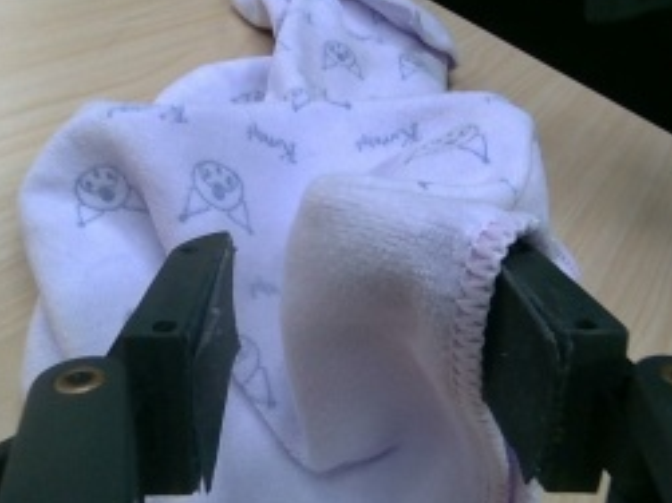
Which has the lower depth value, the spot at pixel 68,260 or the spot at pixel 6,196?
spot at pixel 68,260
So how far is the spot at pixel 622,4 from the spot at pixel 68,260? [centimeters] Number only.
24.5
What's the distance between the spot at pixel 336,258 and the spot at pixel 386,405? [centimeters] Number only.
4.2
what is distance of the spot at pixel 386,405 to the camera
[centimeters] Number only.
13.8
